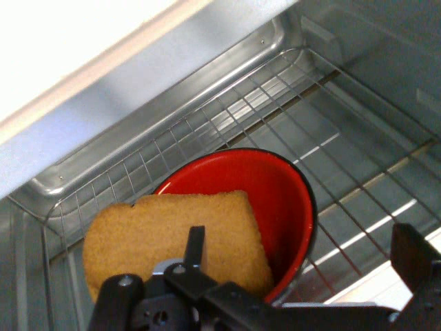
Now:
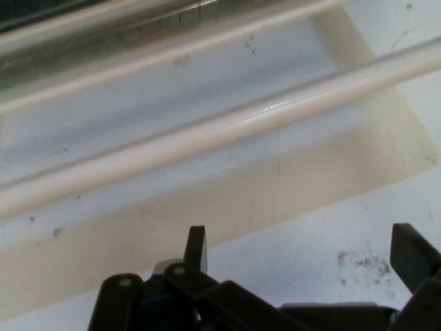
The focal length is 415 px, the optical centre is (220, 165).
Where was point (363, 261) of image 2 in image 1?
out of view
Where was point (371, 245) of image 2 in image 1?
out of view
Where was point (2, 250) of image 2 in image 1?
out of view
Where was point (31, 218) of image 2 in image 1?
out of view
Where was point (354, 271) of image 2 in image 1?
out of view
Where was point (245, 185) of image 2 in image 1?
out of view
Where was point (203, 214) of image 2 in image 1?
out of view
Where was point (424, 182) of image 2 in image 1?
out of view
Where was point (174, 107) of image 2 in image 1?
out of view
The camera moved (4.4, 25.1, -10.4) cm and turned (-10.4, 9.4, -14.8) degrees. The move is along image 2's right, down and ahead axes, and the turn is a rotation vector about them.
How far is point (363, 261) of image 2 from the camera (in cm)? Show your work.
Same point in image 1: out of view, so can't triangulate
Depth ≈ 29.7 cm
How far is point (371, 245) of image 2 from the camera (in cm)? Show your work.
Same point in image 1: out of view, so can't triangulate
Depth ≈ 30.2 cm
